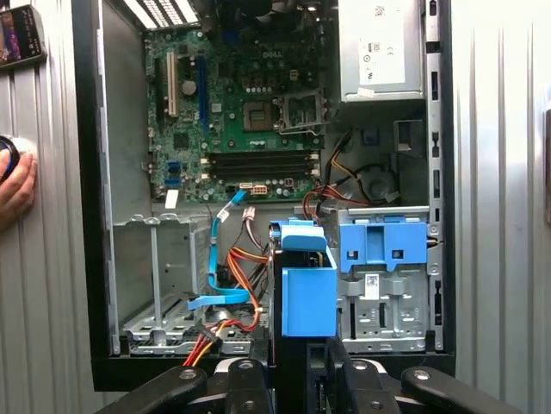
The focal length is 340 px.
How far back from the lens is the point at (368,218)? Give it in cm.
Approx. 32.9 centimeters

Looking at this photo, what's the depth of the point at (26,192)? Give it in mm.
Approx. 489 millimeters

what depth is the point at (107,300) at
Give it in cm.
Approx. 33.6 centimeters

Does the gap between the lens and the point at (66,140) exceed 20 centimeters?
Yes

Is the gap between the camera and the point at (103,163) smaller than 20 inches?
Yes

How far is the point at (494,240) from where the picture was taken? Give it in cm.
Approx. 48.3 centimeters

